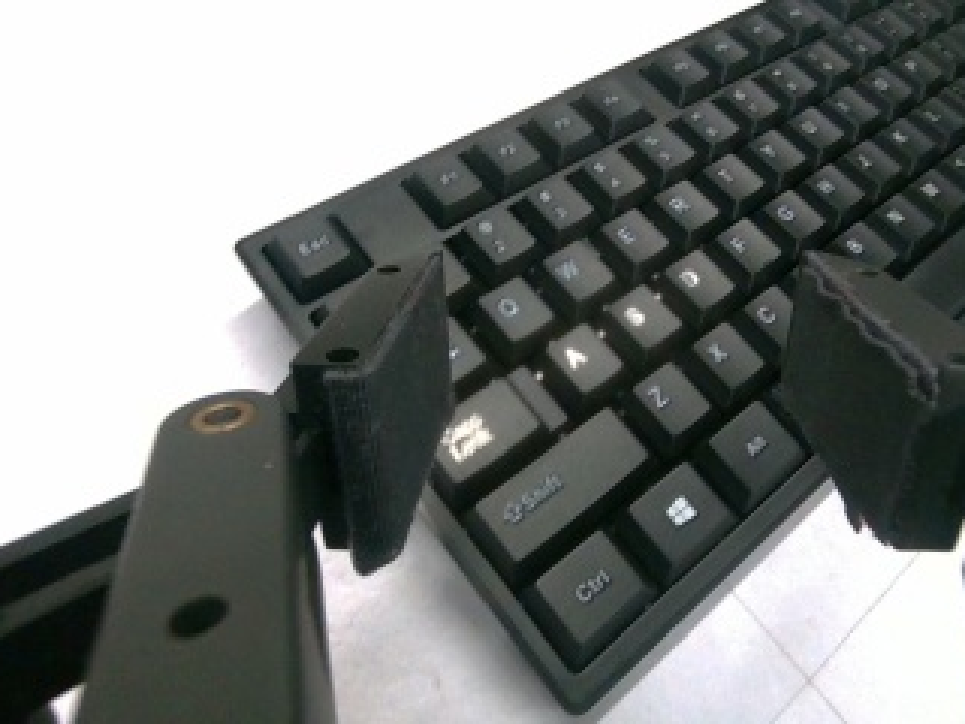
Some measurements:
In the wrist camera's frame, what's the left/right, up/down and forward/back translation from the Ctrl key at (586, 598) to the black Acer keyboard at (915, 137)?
102 millimetres right / 113 millimetres up / 77 millimetres forward
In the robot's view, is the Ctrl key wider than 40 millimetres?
no
